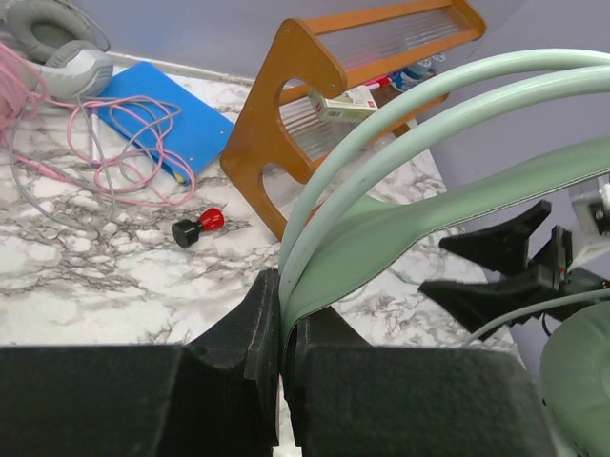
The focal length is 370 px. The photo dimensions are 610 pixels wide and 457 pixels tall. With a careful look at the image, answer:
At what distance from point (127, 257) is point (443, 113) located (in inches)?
20.98

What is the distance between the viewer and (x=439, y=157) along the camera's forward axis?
3.336 ft

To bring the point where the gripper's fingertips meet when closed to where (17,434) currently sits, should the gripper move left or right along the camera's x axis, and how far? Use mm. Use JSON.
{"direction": "left", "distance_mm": 16}

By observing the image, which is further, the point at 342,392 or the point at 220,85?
the point at 220,85

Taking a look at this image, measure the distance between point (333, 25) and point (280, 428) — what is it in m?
0.507

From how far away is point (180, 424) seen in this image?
0.037 metres

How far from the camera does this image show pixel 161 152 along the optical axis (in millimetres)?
580

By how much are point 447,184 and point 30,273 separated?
3.004ft

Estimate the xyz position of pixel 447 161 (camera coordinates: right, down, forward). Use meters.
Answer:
(0.374, -0.193, 0.999)

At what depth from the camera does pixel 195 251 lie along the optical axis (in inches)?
22.86

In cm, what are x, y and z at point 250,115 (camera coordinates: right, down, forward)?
(-8.6, -17.5, 55.4)

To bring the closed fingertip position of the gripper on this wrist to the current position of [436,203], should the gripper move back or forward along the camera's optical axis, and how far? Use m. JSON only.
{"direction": "back", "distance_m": 0.046}

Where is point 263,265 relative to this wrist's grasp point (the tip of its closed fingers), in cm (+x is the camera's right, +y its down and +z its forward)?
(-6.8, 3.5, 47.6)

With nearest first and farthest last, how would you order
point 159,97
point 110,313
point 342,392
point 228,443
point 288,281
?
point 342,392 → point 228,443 → point 288,281 → point 110,313 → point 159,97

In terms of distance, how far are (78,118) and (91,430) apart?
0.683 meters

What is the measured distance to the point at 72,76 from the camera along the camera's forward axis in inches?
20.35

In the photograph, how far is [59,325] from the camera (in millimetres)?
458

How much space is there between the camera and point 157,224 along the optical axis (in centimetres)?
57.2

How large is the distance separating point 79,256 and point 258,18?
50.9cm

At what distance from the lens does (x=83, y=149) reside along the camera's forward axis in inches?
22.31

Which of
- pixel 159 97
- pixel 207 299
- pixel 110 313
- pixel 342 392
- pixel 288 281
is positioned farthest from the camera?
pixel 159 97

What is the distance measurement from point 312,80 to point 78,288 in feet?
1.319

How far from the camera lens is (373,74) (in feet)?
1.583

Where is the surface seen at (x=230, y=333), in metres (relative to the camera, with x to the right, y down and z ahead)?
(-0.017, 0.023, 0.083)

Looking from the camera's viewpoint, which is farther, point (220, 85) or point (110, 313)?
point (220, 85)

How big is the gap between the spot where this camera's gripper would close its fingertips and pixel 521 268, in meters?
0.353

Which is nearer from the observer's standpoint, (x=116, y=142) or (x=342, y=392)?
(x=342, y=392)
